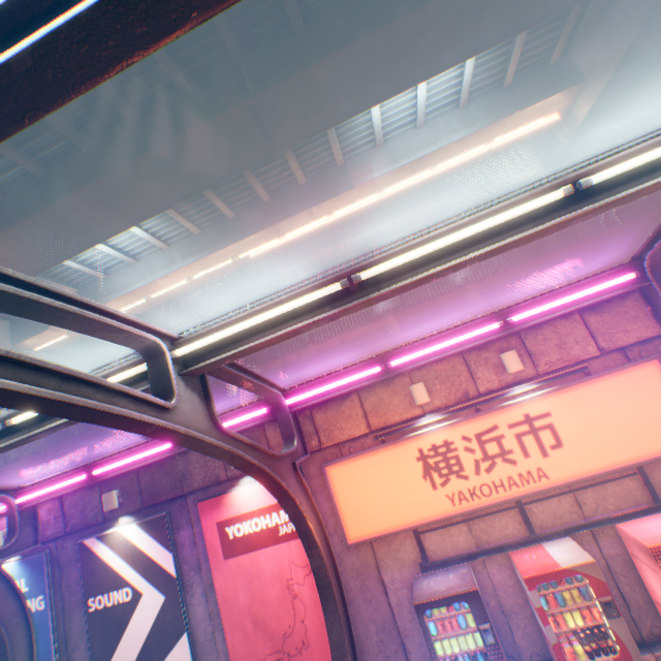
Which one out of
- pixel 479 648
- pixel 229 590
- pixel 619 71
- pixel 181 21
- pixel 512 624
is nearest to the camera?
pixel 181 21

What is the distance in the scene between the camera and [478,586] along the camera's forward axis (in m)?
6.31

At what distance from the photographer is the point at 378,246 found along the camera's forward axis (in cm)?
2998

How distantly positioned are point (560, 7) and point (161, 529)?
57.0 feet

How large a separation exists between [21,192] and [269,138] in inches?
315

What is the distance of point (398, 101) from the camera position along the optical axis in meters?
12.3

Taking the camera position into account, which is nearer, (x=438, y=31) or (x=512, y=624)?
(x=512, y=624)

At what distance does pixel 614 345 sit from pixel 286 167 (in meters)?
12.5

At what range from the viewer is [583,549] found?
5.45 meters

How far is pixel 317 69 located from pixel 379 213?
35.5ft

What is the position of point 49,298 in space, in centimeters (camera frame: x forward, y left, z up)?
(266, 227, 25)

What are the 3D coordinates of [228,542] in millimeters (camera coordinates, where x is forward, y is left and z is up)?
(7441, 2291, -4779)

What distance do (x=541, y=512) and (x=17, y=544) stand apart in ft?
37.4

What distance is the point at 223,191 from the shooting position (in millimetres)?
13766

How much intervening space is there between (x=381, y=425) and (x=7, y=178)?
44.4ft

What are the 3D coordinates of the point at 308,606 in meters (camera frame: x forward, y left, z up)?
(6.81, 0.46, -5.69)

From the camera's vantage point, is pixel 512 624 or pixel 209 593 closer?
pixel 512 624

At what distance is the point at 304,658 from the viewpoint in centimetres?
666

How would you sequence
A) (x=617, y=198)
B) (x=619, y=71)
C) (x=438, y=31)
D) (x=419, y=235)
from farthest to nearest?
1. (x=419, y=235)
2. (x=619, y=71)
3. (x=438, y=31)
4. (x=617, y=198)

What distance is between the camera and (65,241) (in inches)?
447

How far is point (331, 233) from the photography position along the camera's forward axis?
1936cm

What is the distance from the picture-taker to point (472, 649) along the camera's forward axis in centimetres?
539

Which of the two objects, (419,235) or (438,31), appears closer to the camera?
(438,31)
